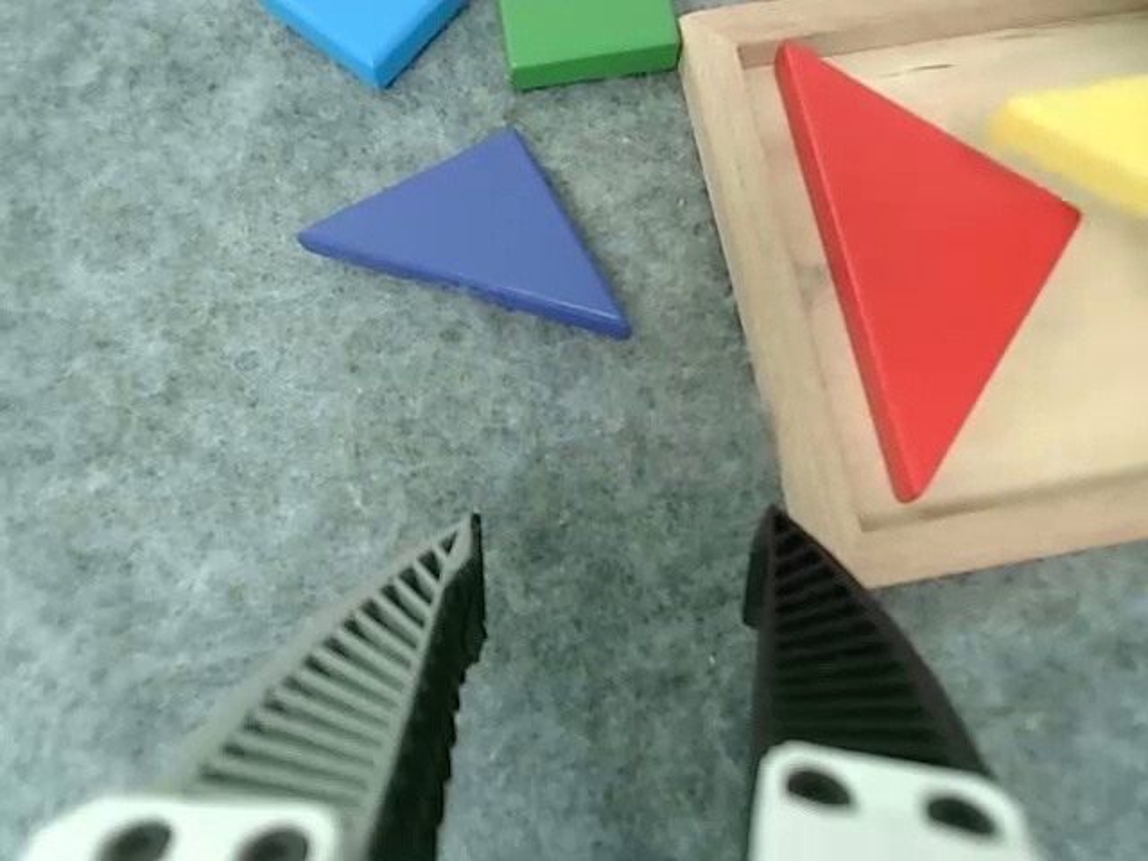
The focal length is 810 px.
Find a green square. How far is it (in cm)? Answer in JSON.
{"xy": [583, 36], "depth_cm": 13.8}
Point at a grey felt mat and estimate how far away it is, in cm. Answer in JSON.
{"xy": [217, 467], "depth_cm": 12.3}
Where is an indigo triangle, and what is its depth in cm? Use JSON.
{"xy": [476, 235], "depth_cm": 12.8}
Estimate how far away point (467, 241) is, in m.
0.128
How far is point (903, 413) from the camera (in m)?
0.122
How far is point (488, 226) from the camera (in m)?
0.128
